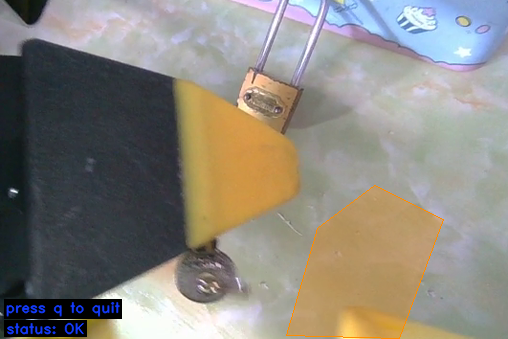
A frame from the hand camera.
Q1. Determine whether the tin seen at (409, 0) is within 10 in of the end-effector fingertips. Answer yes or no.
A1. yes

